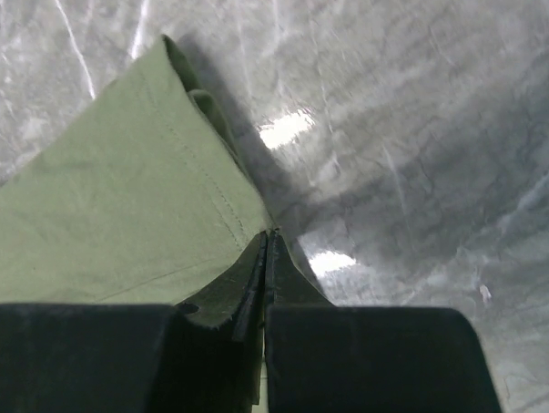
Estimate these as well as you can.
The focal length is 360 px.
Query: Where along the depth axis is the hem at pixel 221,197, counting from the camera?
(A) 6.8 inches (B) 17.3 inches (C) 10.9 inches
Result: (A)
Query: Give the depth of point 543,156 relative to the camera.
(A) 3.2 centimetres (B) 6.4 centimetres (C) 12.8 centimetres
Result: (C)
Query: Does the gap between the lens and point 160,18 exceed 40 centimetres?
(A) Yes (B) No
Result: (B)
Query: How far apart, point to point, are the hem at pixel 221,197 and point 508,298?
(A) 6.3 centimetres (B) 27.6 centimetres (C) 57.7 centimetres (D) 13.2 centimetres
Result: (D)
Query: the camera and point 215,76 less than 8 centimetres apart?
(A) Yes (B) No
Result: (B)
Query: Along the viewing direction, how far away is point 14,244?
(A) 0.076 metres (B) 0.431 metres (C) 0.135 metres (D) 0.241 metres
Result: (D)
